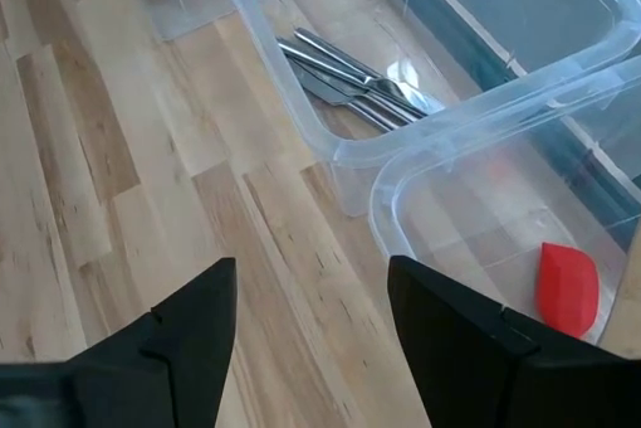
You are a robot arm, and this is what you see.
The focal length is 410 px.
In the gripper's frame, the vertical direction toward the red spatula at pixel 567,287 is down.
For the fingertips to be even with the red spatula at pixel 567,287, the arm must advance 15.3 cm.
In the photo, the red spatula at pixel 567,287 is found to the right of the gripper.
